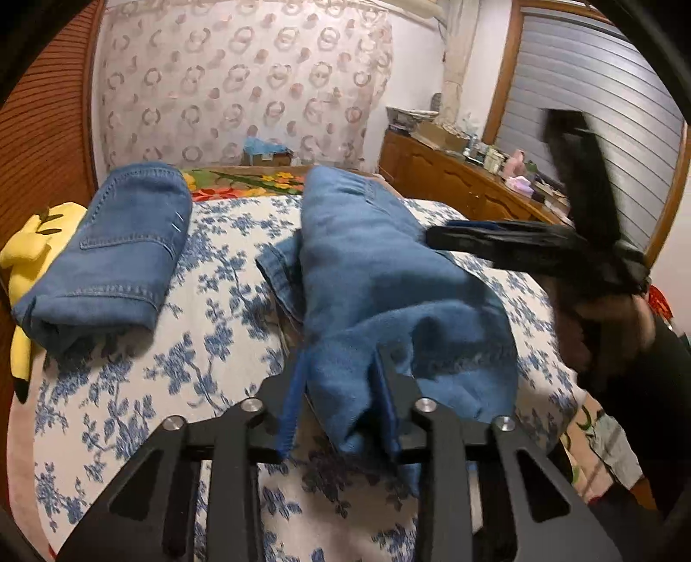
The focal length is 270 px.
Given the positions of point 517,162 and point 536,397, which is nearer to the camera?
point 536,397

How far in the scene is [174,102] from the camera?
1244mm

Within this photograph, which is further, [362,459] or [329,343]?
[329,343]

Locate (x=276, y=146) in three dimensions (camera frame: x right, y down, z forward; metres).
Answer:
(-0.450, -1.047, 1.717)

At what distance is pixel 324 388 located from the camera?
0.108 m

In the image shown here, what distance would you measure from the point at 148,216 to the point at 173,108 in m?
1.834

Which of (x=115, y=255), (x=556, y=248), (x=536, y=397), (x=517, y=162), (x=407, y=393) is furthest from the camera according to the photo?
(x=517, y=162)

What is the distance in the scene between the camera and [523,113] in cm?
119.1

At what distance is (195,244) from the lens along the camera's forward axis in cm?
28.0

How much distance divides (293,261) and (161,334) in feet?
0.423

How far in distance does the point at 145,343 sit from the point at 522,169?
1.830m

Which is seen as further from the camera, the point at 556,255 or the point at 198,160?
the point at 198,160

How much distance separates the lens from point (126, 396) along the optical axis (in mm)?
138

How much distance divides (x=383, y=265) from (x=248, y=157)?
6.123ft

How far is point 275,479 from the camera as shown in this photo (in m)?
0.129

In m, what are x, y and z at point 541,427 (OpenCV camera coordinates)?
(0.192, 0.130, 0.172)

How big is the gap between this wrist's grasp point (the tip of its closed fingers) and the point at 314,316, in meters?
0.025

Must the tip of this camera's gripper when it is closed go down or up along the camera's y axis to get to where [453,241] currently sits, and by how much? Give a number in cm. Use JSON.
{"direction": "up", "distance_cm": 6.5}

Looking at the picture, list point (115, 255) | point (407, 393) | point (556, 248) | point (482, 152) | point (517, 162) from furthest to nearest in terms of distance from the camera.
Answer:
point (482, 152) > point (517, 162) > point (115, 255) > point (556, 248) > point (407, 393)

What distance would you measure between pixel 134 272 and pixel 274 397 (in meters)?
0.175

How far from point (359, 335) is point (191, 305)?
172 mm

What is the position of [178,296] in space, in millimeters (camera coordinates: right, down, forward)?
(-150, 6, 220)

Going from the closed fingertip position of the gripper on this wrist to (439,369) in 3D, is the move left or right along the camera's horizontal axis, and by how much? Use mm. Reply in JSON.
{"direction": "right", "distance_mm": 53}

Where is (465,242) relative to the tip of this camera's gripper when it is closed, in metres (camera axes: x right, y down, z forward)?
(0.078, -0.064, 0.017)

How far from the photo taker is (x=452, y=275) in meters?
0.138

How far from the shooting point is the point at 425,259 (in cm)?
14.0

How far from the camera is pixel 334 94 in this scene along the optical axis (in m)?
1.632
